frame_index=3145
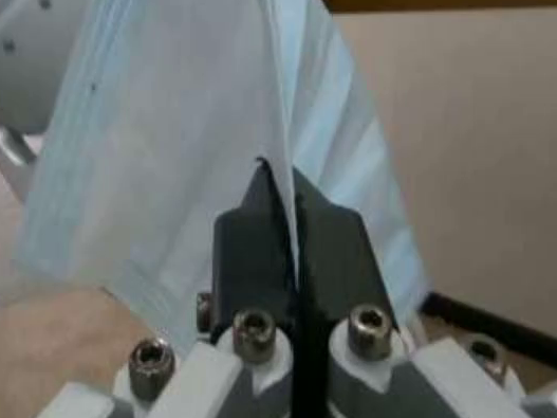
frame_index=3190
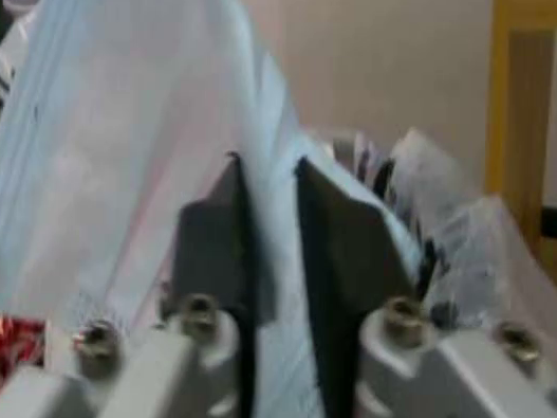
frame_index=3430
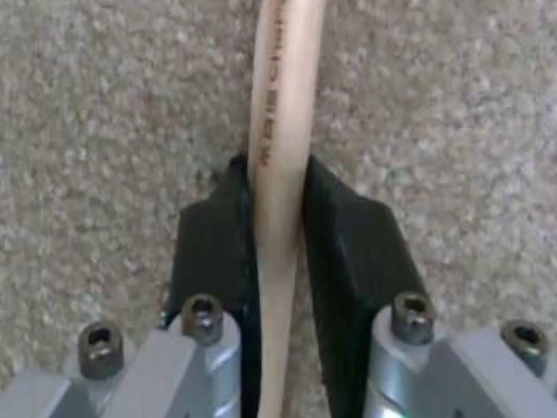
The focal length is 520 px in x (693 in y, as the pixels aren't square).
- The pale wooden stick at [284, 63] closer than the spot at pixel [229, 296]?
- nope
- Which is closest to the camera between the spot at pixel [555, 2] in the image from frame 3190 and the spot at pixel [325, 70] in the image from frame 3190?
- the spot at pixel [555, 2] in the image from frame 3190
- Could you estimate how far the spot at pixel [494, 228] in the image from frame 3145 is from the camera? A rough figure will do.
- 1.2m
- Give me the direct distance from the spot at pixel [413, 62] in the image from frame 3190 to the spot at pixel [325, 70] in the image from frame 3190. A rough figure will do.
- 0.2m
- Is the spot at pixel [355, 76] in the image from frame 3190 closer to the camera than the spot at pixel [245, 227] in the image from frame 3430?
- nope
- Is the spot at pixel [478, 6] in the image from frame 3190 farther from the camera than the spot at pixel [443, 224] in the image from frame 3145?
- nope
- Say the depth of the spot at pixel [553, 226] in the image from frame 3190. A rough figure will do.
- 1.1m
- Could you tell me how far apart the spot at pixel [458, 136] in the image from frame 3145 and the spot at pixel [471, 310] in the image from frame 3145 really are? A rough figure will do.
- 0.3m
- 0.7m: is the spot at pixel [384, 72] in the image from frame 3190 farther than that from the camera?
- yep
